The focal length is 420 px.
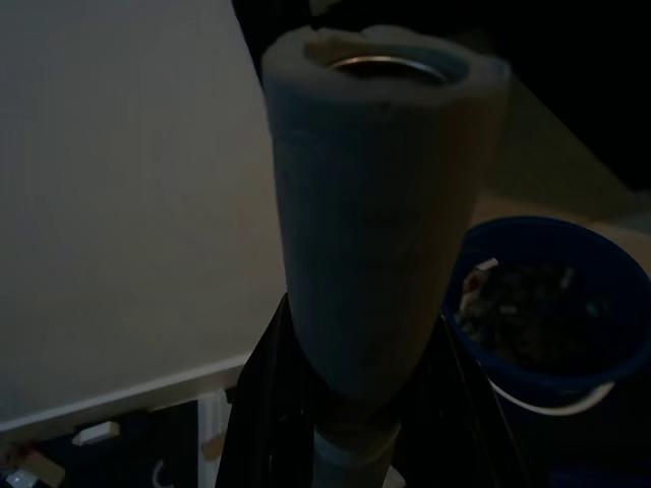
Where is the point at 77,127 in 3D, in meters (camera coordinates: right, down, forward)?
(-0.207, -0.096, 0.341)

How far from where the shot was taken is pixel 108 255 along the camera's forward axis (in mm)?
454

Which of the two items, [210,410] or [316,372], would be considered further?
[210,410]

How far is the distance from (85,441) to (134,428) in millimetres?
84

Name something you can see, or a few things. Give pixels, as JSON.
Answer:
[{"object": "grey foam-wrapped brush handle", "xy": [375, 224]}]

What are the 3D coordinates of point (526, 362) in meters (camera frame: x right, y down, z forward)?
(0.260, 0.156, 0.538)

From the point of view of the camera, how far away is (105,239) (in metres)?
0.436

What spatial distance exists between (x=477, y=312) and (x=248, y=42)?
46.9cm

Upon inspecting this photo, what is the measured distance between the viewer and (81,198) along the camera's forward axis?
39.3cm

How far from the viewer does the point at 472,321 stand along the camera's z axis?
0.592 metres

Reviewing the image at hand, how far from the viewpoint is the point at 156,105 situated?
1.112ft

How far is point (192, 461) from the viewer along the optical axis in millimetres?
649

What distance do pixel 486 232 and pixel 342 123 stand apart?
56.3 cm

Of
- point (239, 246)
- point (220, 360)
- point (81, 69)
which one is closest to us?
point (81, 69)

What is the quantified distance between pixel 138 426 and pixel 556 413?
622mm

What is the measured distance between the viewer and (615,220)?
80.4 cm

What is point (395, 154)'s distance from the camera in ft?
0.197

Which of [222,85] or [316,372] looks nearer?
[316,372]
